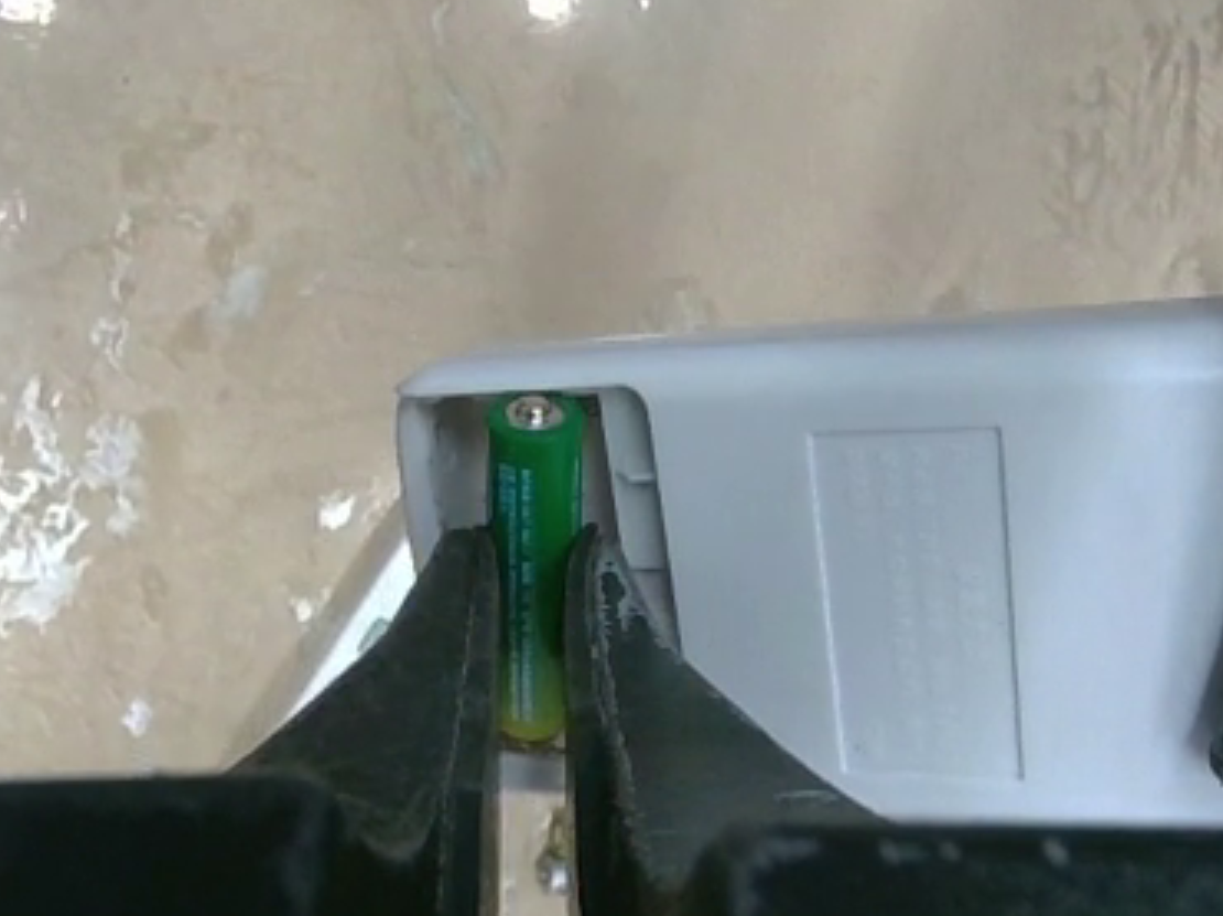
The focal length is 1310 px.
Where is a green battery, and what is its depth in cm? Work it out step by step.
Pixel: (533, 491)
Edge pixels: (535, 395), (535, 742)
Span in pixels = 742 - 395 = 347 px
Physical span: about 3.8 cm
Depth = focal length * physical span / span in pixels = 1310 * 3.8 / 347 = 14.3 cm
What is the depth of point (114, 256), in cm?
31.3
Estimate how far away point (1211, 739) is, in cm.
12.1
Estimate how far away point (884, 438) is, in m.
0.123
